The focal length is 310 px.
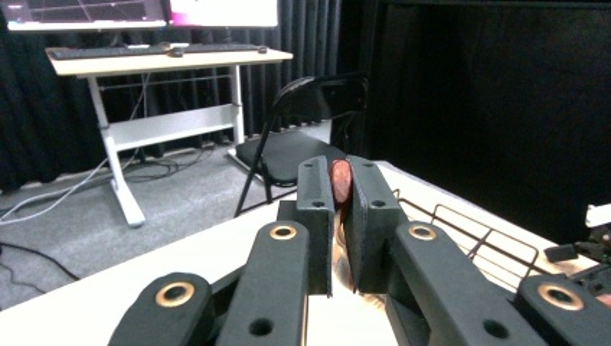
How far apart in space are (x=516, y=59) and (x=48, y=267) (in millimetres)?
1942

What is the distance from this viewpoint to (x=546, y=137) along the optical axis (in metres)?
1.090

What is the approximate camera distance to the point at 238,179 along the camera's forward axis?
187.0cm

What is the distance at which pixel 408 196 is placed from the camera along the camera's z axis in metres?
0.672

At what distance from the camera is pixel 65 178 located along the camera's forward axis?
1.772m

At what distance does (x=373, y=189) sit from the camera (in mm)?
84

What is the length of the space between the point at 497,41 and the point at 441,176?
0.603m

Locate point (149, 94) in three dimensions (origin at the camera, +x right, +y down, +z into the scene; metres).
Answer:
(-0.879, -0.444, 1.762)

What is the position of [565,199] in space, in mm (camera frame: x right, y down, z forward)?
(923, 95, 1091)

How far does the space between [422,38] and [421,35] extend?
1.4 centimetres

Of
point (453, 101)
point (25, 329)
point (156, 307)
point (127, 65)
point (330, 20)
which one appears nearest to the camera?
point (156, 307)

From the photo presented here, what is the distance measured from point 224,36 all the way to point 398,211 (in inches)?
81.13

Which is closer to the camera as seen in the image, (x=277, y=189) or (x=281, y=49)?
(x=277, y=189)

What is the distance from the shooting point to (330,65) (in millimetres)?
2622

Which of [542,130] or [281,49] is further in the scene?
[281,49]

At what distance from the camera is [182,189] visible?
1.749 m

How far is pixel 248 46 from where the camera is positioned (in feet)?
5.347

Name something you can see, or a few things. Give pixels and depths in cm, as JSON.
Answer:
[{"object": "spoon", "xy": [340, 179], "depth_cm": 9.6}]
